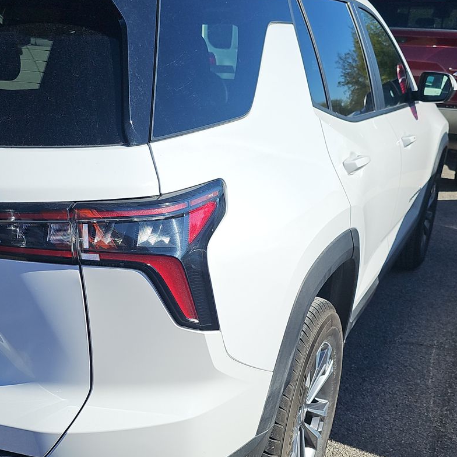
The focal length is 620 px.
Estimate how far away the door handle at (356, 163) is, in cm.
178.1
